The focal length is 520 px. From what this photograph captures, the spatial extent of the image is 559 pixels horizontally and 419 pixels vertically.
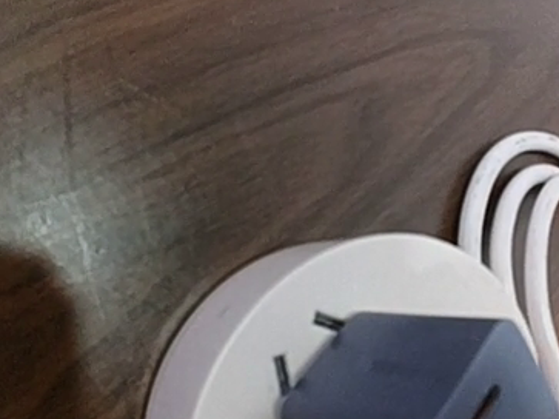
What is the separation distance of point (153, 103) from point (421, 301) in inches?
2.88

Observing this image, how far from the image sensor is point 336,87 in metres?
0.139

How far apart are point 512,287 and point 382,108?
6.7 centimetres

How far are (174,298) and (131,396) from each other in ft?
0.076

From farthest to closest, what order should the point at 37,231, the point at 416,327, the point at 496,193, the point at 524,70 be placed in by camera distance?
the point at 524,70 → the point at 496,193 → the point at 37,231 → the point at 416,327

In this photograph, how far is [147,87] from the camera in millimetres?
114

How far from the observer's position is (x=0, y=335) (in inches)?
3.63

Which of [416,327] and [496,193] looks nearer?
[416,327]

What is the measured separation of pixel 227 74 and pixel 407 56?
62 mm

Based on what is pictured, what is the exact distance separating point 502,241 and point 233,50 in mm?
99

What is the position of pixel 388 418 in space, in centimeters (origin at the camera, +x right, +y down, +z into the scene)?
(1.4, 2.8, 6.5)

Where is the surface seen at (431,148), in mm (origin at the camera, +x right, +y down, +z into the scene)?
(46, -19, 153)

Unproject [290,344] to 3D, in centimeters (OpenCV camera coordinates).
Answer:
(0.2, 2.3, 8.9)

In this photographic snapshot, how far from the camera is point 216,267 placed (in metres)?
0.116

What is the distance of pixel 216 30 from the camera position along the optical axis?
0.124 metres

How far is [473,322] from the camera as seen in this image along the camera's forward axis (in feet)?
0.227

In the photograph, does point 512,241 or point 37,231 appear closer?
point 37,231

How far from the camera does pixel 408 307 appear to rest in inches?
4.02

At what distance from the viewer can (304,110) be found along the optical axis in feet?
0.435

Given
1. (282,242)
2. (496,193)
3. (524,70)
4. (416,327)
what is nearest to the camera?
(416,327)

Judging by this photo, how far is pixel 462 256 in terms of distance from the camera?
0.111 meters

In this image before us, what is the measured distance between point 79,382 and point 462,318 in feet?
0.250

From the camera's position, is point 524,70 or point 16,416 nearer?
point 16,416
